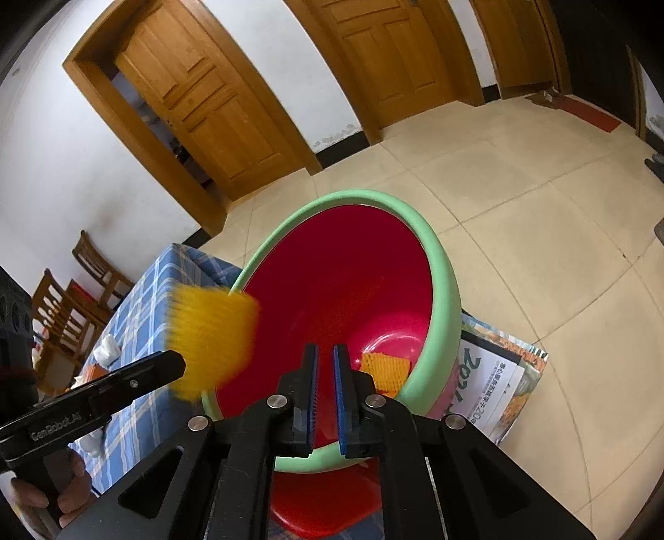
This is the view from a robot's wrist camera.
Q: the depth at the surface at (149,212), in millimetres?
A: Approximately 1564 mm
Q: the depth at the surface at (421,335), in millimetres?
A: Approximately 362 mm
Q: the depth at the surface at (433,382), in millimetres?
A: Approximately 122 mm
Q: the depth at the surface at (487,408), in millimetres?
A: Approximately 267 mm
